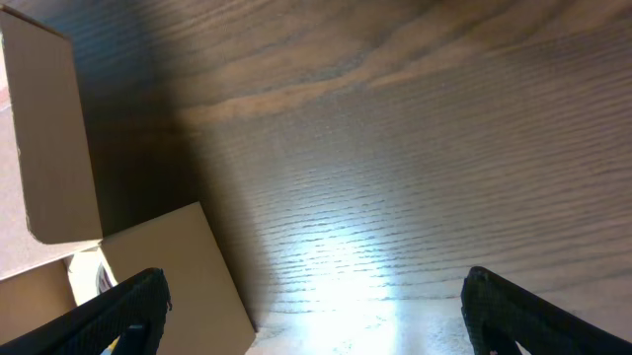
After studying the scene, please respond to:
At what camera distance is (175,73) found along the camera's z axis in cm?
26.1

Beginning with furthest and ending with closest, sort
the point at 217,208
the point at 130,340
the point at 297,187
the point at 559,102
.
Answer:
1. the point at 217,208
2. the point at 297,187
3. the point at 559,102
4. the point at 130,340

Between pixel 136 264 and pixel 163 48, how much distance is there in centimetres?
17.1

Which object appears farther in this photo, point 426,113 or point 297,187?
point 297,187

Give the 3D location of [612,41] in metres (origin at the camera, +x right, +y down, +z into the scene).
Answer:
(0.173, -0.078, 0.184)

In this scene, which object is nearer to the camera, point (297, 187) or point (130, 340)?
point (130, 340)

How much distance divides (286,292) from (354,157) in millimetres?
130

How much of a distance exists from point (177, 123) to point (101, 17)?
0.367ft

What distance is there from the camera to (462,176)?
0.219 meters

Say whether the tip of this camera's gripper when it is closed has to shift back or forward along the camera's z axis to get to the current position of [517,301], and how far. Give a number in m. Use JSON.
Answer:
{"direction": "back", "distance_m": 0.022}

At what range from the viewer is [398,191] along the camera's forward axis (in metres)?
0.233

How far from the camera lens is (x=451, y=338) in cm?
24.4

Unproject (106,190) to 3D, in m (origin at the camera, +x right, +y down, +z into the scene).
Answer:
(-0.198, 0.014, 0.304)

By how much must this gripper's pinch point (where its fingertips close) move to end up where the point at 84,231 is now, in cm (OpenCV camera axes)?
(-12.8, -0.4, 8.3)

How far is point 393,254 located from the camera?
0.797ft

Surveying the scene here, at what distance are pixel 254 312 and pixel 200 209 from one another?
10.4cm

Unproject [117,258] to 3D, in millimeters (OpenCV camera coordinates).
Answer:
(-117, 50, 190)

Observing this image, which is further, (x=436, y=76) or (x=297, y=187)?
(x=297, y=187)

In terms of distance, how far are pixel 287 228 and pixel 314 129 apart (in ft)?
0.273

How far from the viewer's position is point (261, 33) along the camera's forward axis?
0.237m

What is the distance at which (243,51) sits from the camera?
0.797 feet

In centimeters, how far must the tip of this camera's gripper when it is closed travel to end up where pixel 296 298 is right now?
19.1

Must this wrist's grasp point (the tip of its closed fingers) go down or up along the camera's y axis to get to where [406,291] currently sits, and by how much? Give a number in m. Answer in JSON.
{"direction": "down", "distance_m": 0.054}

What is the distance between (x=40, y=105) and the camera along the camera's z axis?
172mm

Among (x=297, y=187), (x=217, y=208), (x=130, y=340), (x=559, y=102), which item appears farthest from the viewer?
(x=217, y=208)

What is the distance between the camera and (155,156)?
0.282m

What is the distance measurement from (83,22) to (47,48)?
112 mm
